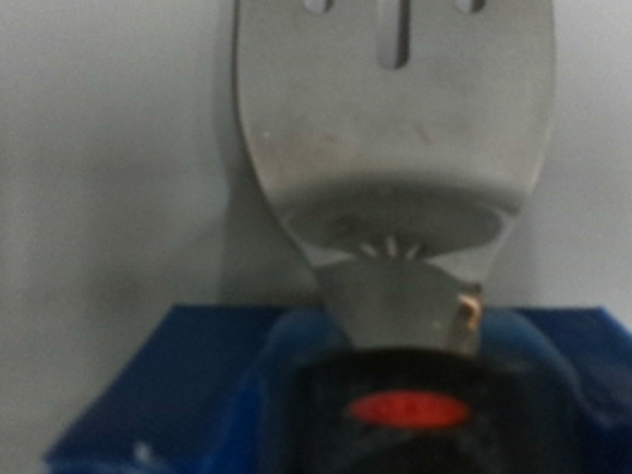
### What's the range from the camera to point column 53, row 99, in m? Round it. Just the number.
0.10

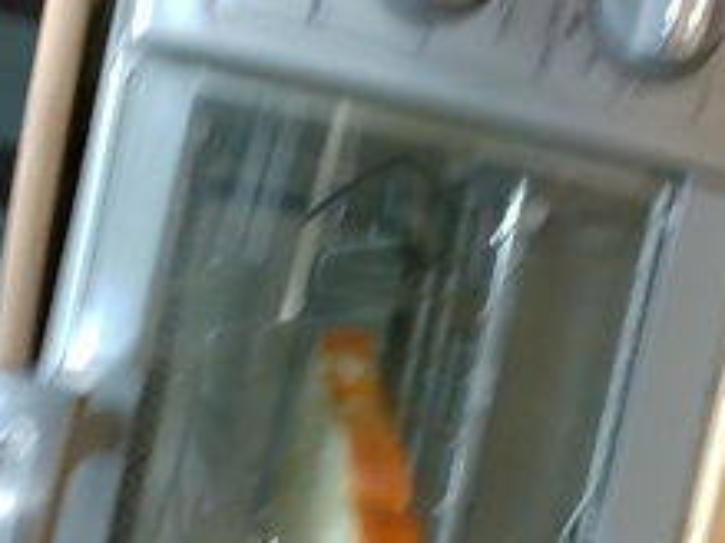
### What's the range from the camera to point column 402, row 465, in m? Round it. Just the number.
0.30

